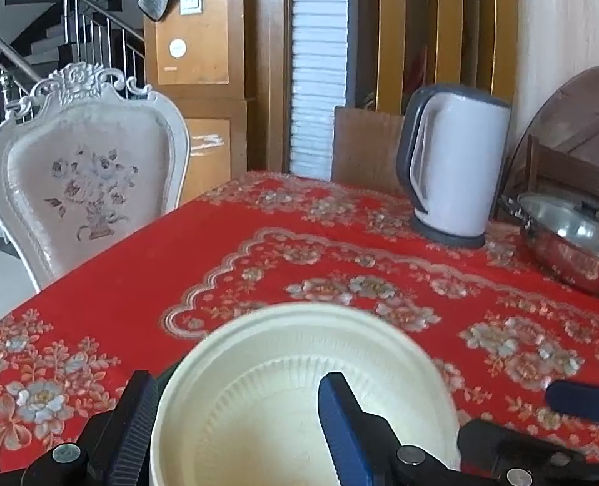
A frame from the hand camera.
### Say the depth of the spot at <380, 67>. Measure in centimeters. Digits only.
106.3

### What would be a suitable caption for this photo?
A gripper holds a round, cream-coloured dish near a dining table with an electric kettle on it.

### The white ornate chair at <85, 181> — depth? Measure in centimeters. Digits only.
74.5

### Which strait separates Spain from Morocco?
The Strait of Gibraltar separates Spain from Morocco.

### Give me the range from the camera to the spot at <320, 91>. Measure in centimeters. Digits only.
115.5

### Tell me which of the spot at <54, 127> and the white electric kettle at <454, 162> sits nearer to the lens.
white electric kettle at <454, 162>

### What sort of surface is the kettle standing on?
It is standing on a table covered with a floral-patterned cloth.

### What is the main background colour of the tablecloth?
The tablecloth is mainly red.

